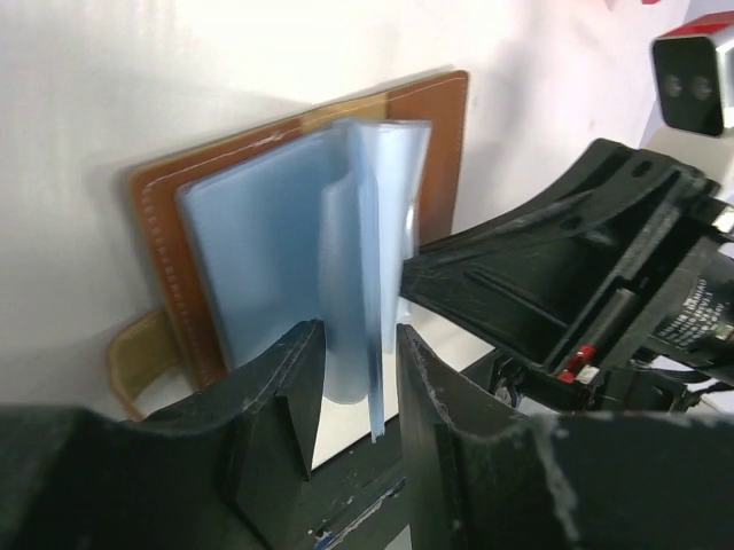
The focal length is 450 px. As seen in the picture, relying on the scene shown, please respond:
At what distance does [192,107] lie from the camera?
0.12 meters

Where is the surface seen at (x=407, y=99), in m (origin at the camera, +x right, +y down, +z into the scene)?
(0.014, -0.072, 0.179)

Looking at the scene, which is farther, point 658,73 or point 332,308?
point 658,73

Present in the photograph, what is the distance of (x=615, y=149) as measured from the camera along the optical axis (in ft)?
0.65

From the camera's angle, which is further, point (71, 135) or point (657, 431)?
point (71, 135)

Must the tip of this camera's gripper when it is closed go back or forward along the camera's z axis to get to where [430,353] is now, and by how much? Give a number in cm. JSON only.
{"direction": "back", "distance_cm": 3.9}

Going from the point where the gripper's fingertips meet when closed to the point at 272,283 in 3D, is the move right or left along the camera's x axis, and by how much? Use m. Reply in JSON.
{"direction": "left", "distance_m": 0.028}

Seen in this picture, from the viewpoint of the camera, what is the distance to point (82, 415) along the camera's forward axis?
34 mm

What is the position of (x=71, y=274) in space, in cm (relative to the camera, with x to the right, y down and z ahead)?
(-7.2, -0.1, 10.7)

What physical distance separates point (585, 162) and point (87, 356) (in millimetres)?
212

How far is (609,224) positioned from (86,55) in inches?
7.15

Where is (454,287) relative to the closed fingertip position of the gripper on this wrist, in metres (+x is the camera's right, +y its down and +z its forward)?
(0.041, -0.013, 0.050)

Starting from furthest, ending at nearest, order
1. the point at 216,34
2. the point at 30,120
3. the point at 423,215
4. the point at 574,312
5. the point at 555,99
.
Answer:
the point at 555,99
the point at 423,215
the point at 574,312
the point at 216,34
the point at 30,120

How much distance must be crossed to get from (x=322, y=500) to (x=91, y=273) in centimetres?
19.1

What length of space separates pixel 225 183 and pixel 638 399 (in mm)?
416

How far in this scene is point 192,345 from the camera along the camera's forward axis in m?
0.14

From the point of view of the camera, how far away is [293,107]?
141mm

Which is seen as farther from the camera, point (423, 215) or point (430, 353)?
point (423, 215)

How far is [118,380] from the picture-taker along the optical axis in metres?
0.12

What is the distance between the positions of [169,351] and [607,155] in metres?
0.20

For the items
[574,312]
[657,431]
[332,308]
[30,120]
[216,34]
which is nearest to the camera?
[657,431]

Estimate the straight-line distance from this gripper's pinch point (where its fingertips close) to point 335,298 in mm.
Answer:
22

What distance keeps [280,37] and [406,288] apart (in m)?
0.11

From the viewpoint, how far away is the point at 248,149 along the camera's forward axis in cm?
13.0

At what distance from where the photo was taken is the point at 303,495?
0.23 metres

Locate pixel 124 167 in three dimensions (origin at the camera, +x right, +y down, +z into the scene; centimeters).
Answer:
(-6.0, -2.7, 10.8)

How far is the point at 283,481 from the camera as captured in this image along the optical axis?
3.48 inches
